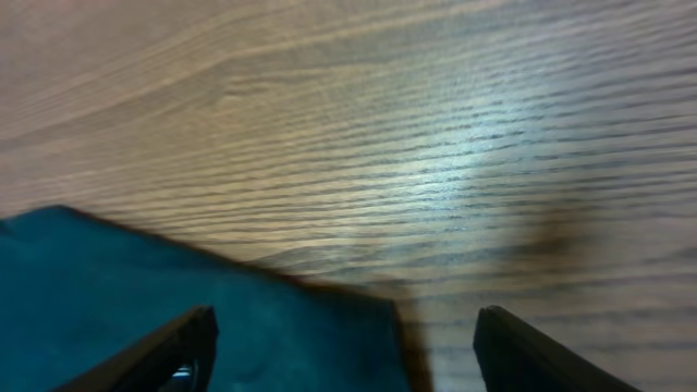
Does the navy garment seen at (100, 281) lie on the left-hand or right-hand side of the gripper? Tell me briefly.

Should be left.

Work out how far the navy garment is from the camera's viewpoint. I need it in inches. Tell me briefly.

Looks like 9.1 inches.

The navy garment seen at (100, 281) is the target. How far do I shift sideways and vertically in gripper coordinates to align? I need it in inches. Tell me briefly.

It's 6.4 inches left and 3.0 inches down.

